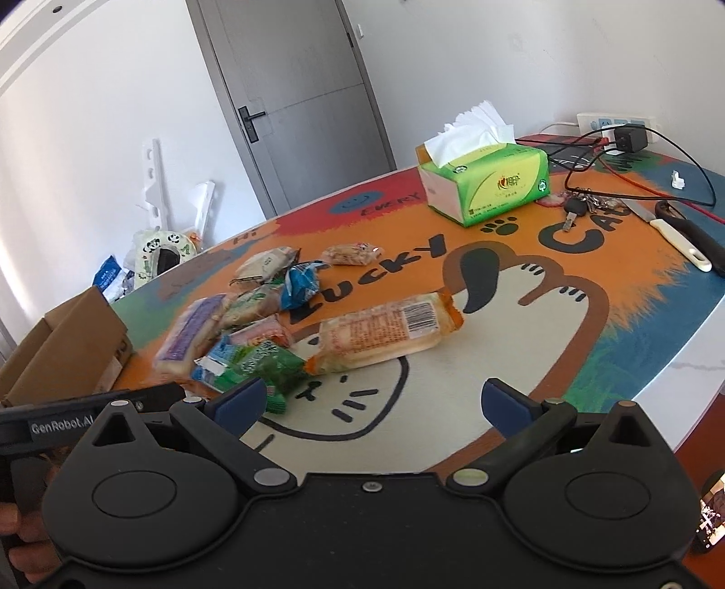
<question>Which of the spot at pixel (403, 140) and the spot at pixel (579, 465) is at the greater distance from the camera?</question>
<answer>spot at pixel (403, 140)</answer>
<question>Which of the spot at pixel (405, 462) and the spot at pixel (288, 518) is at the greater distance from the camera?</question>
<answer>spot at pixel (405, 462)</answer>
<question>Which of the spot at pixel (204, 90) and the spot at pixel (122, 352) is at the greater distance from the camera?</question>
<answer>spot at pixel (204, 90)</answer>
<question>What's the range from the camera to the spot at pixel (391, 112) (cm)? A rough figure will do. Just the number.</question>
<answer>166</answer>
